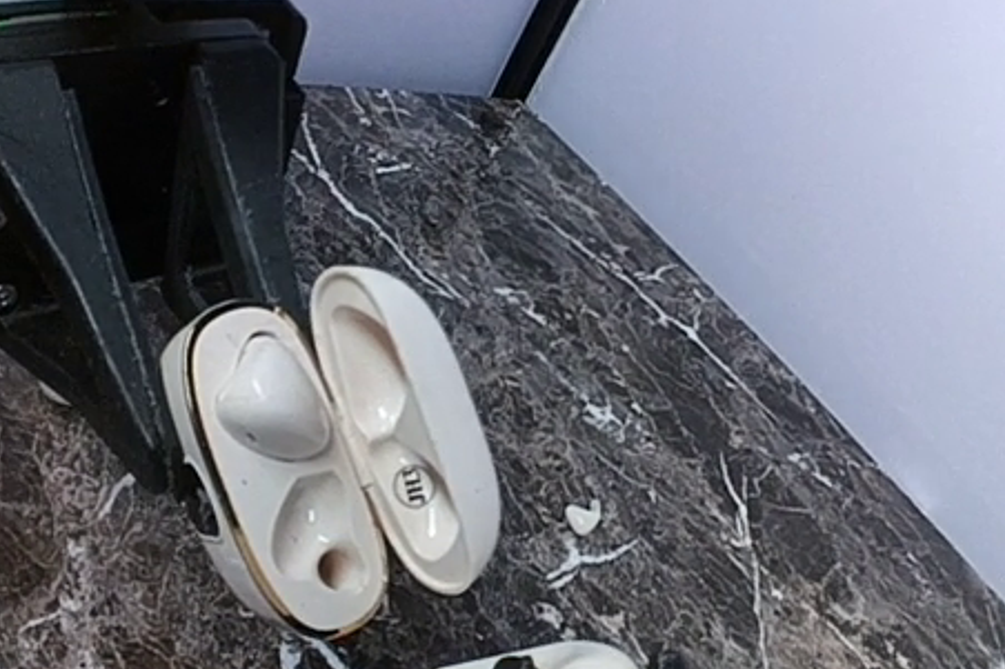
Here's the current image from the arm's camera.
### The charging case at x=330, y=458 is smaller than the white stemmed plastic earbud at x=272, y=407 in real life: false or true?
False.

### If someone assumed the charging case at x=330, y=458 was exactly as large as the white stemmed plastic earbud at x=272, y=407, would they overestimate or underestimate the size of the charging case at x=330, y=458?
Underestimate.

